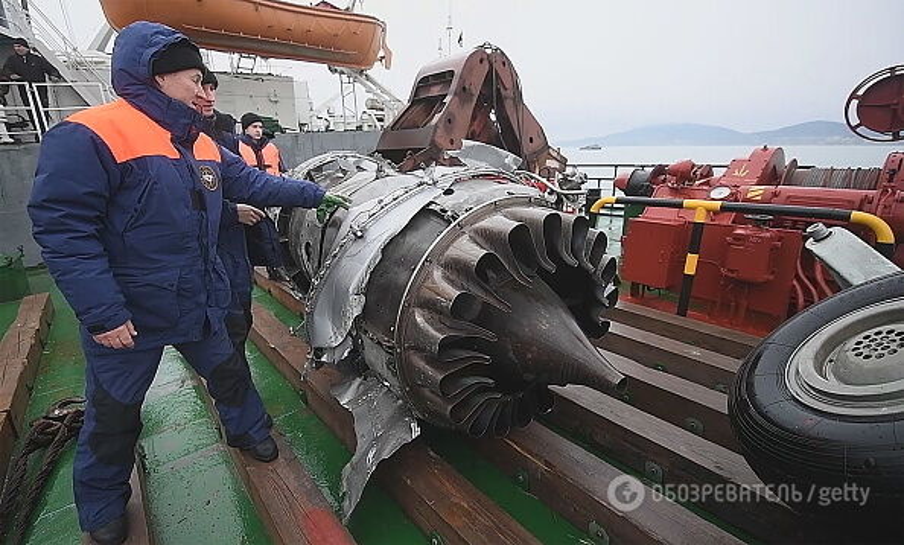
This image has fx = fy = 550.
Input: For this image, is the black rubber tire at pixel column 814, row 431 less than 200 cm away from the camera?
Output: Yes
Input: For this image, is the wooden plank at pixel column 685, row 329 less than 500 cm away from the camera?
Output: Yes
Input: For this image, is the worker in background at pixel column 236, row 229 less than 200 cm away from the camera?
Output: No
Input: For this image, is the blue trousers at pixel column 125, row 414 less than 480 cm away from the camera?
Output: Yes
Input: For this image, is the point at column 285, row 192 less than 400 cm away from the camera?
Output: Yes
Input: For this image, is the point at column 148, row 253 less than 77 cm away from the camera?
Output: No
